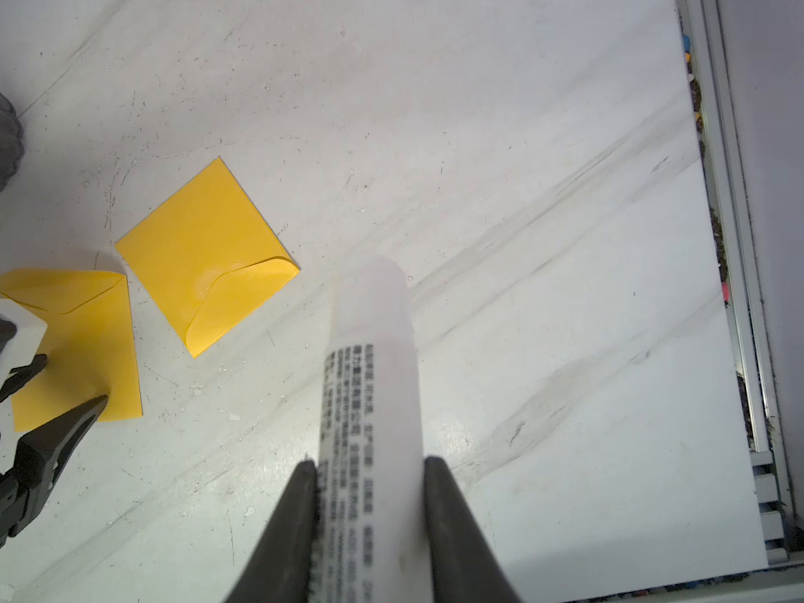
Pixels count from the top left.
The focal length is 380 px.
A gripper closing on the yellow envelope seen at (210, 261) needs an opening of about 110 mm.
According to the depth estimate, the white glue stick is 70 mm from the camera.
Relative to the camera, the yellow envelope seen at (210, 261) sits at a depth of 311 mm.
